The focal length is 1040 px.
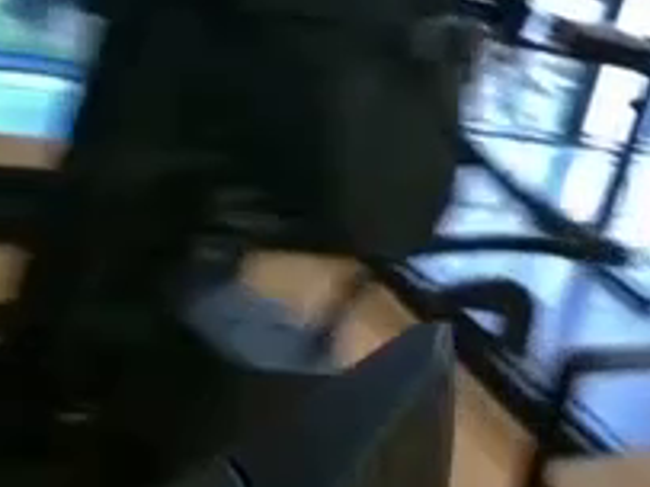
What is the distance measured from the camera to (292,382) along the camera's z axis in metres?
0.333

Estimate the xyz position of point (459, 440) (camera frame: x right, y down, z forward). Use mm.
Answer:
(74, 106, 565)

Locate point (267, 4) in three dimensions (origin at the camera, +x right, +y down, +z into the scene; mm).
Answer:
(-16, -74, 329)

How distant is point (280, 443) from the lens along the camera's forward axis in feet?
0.264

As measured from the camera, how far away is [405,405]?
8.6cm

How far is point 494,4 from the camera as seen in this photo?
247.1 cm

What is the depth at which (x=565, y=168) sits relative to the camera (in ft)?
12.842

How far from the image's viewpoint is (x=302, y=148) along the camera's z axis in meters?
0.328

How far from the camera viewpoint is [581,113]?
4.032 m

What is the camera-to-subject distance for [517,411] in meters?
0.600

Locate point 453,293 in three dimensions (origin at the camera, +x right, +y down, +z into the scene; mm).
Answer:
(85, 32, 682)

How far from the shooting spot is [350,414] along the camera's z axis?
0.276 ft
